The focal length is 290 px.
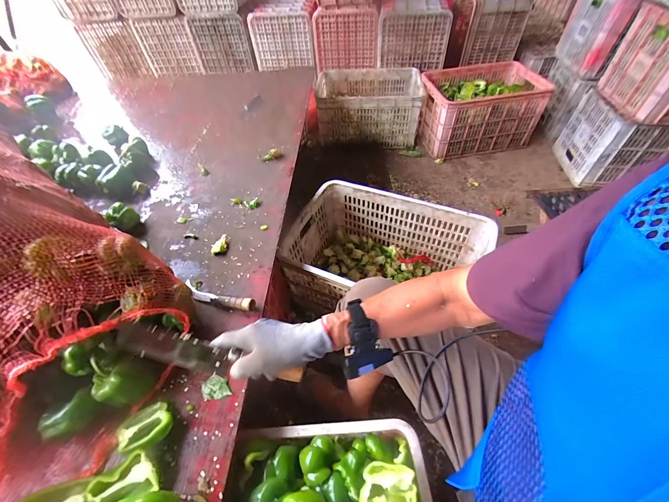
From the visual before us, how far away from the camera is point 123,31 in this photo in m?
1.710

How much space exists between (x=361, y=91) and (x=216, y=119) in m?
0.889

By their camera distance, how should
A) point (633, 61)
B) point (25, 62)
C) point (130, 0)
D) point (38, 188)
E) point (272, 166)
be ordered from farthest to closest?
point (130, 0) > point (25, 62) > point (633, 61) > point (272, 166) > point (38, 188)

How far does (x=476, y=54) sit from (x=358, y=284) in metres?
1.523

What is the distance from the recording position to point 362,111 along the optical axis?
1.351 meters

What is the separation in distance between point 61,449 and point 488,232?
100.3cm

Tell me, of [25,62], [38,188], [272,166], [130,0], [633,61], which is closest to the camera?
[38,188]

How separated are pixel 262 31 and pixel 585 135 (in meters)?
1.635

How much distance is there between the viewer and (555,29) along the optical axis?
1675 millimetres

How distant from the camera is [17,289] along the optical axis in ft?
1.411

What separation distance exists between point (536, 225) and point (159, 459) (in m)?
1.317

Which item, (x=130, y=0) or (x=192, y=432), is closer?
(x=192, y=432)

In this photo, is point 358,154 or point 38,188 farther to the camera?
point 358,154

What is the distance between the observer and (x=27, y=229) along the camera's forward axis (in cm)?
46.3

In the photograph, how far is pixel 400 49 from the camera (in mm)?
1405

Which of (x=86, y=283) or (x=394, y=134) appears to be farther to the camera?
(x=394, y=134)

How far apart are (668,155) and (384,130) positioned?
1092mm

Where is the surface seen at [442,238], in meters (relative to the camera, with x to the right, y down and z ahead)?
(0.338, -0.038, 0.902)

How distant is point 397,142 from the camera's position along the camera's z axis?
4.781ft

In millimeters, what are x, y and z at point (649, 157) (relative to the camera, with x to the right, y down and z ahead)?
(1200, -356, 1099)

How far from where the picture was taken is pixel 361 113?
1361 mm

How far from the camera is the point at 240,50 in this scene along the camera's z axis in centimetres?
168.8

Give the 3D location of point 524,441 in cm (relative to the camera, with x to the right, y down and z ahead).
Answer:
(17.5, 17.5, 26.6)
